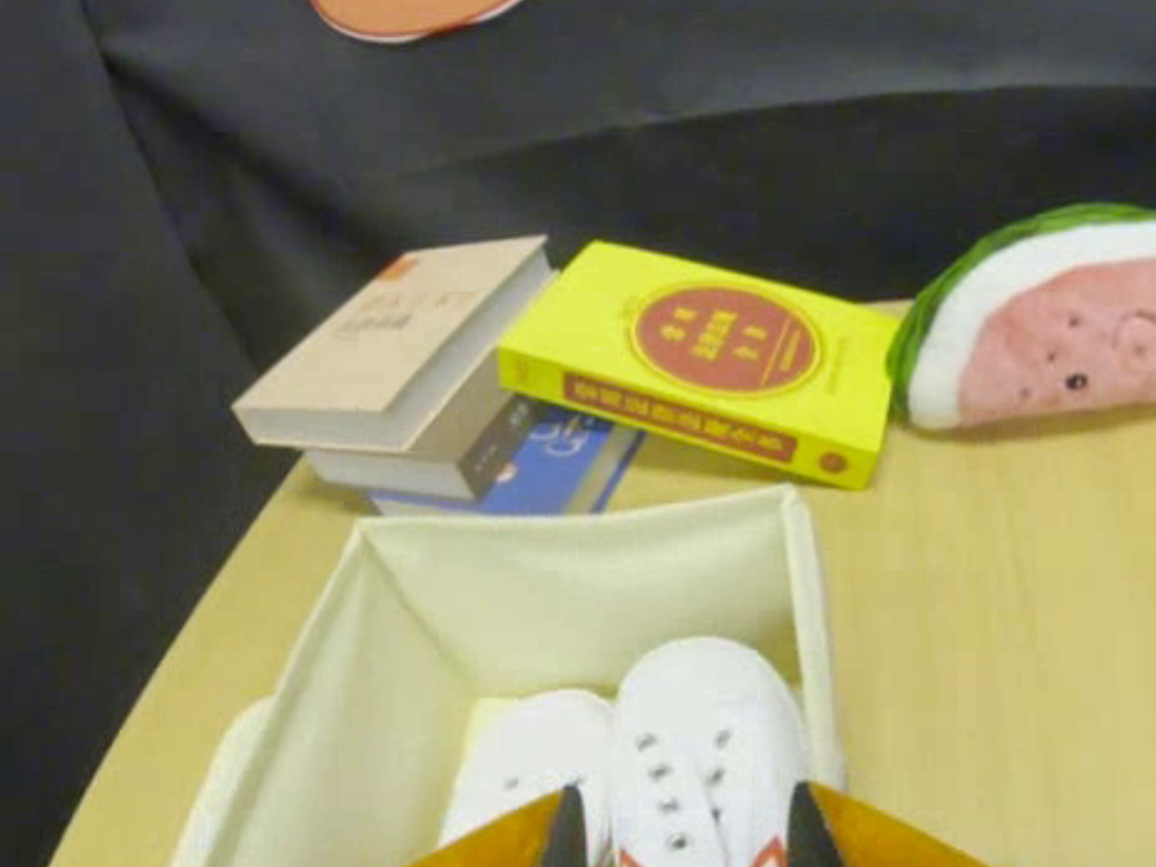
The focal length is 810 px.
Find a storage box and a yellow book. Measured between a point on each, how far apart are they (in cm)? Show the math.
Storage box: at (484, 609), depth ≈ 32.8 cm
Yellow book: at (728, 360), depth ≈ 53.1 cm
Difference across the image ≈ 18.3 cm
Depth difference = 53.1 − 32.8 = 20.3 cm
Total distance = √(difference across the image² + depth difference²) = √(18.3² + 20.3²) = 27.3 cm
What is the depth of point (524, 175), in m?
0.778
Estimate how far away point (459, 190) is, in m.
0.795
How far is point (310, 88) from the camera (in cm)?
71.8
